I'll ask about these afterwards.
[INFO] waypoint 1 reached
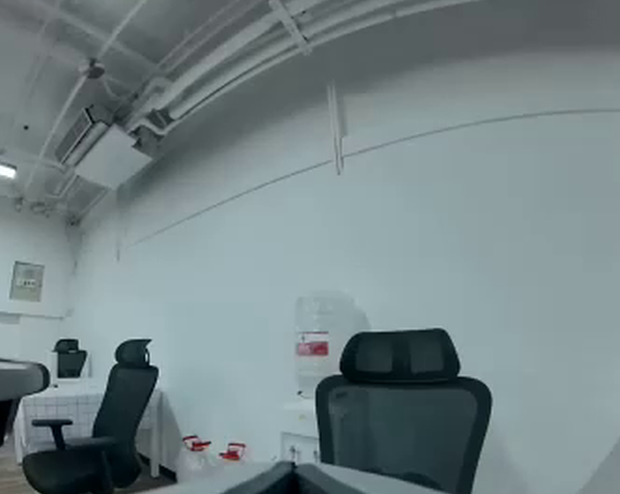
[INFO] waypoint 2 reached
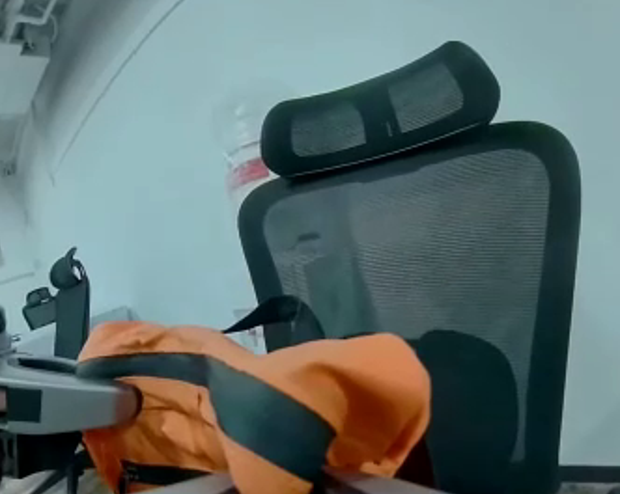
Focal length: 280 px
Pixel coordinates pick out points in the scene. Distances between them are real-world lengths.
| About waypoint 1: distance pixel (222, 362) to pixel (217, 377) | 0.11 m |
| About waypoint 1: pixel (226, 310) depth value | 1.74 m |
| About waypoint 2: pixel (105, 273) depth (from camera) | 1.84 m |
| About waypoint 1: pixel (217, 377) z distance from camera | 1.61 m |
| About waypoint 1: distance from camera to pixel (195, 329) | 1.84 m |
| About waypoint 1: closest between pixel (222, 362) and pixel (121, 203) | pixel (222, 362) |
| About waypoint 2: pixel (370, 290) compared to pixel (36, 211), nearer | pixel (370, 290) |
